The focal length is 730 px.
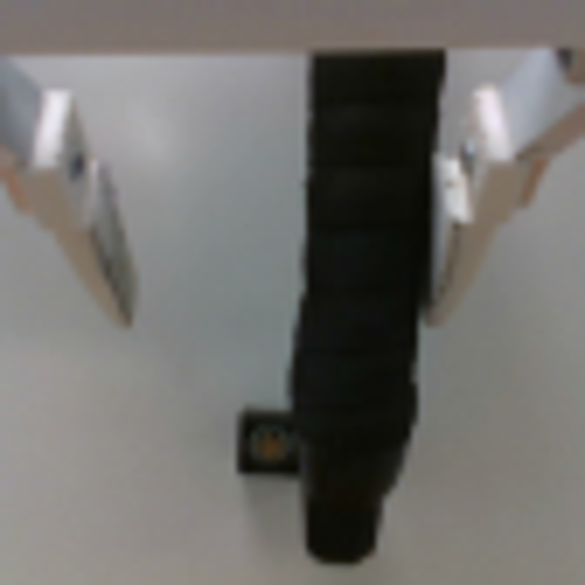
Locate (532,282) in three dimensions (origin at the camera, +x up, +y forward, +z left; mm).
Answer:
(4, 230, -73)

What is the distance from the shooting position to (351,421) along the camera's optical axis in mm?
154

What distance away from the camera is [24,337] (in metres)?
0.238

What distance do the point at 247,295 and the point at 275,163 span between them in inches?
1.72

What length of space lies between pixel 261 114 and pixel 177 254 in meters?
0.052

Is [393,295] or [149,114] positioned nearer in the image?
[393,295]

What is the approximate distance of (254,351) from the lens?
240 mm

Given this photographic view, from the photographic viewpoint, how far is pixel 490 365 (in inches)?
9.16

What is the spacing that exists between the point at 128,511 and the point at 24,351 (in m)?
0.062

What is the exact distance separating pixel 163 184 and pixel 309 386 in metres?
0.108

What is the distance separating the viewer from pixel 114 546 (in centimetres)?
24.0

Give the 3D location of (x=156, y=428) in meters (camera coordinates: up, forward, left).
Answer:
(-0.044, 0.239, 0.046)

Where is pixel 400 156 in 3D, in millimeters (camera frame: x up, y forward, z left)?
(27, 146, -20)

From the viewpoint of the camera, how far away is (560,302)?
0.231m

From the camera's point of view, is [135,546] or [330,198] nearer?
[330,198]

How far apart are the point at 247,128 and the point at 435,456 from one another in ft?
0.400

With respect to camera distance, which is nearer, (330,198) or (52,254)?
(330,198)

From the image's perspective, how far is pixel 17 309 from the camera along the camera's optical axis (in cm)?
23.8

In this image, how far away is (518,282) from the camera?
230 millimetres

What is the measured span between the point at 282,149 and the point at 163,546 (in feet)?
0.442

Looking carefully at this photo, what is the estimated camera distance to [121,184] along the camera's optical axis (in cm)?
23.6
